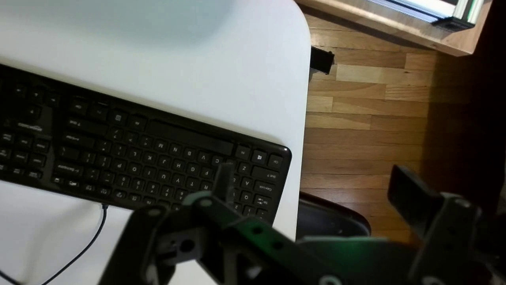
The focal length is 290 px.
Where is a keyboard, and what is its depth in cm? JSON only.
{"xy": [95, 147], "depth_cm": 37.3}
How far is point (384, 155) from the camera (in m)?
1.204
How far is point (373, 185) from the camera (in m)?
1.219
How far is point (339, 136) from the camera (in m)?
1.173
